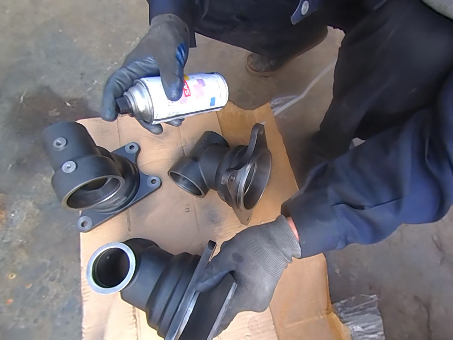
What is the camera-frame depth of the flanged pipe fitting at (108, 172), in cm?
45.6
